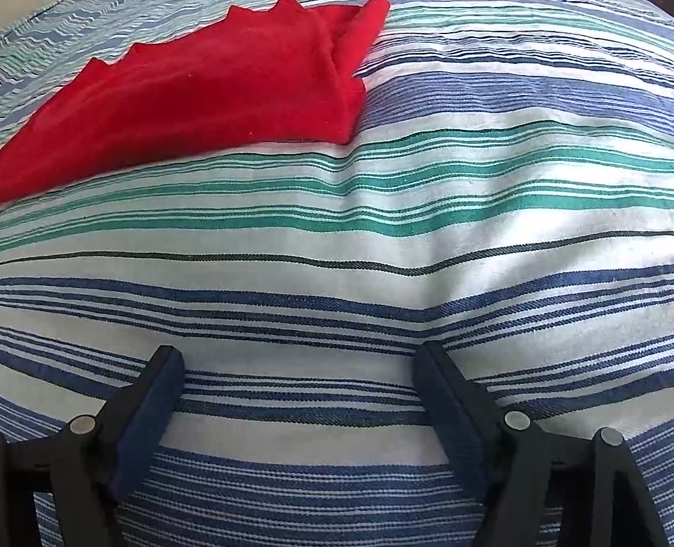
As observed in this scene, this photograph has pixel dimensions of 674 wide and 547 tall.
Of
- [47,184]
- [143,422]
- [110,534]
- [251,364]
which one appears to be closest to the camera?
[110,534]

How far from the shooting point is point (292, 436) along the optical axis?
0.08 metres

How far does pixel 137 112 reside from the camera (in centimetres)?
19.6

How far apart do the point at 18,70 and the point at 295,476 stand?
101.9cm

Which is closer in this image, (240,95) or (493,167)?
(493,167)

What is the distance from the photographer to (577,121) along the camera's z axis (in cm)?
13.7

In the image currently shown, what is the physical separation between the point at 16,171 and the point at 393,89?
29.5 centimetres

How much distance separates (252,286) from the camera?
4.34 inches

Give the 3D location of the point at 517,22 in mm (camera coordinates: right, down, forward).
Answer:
(157, -202, 219)

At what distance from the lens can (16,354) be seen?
10.2 centimetres

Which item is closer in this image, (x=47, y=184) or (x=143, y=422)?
(x=143, y=422)

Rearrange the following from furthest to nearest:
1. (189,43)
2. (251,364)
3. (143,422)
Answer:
(189,43) > (251,364) > (143,422)

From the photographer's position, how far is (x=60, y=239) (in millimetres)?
142

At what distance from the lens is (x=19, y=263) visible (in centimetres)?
13.6

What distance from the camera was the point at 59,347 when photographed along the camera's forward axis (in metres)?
0.10

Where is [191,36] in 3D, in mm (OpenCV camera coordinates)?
(-148, -253, 302)

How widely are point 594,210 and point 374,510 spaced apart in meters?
0.12

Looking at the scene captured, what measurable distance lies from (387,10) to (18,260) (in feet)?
1.03

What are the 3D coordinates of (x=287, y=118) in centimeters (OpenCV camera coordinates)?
(-2.3, -7.4, 16.2)

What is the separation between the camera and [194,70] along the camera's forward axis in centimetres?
21.1

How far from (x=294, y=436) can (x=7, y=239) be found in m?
0.21

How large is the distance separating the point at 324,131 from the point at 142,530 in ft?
0.53

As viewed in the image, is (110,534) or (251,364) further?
(251,364)
